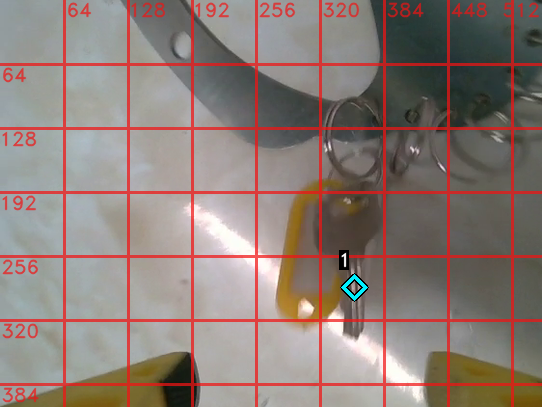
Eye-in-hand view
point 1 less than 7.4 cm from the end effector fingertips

yes

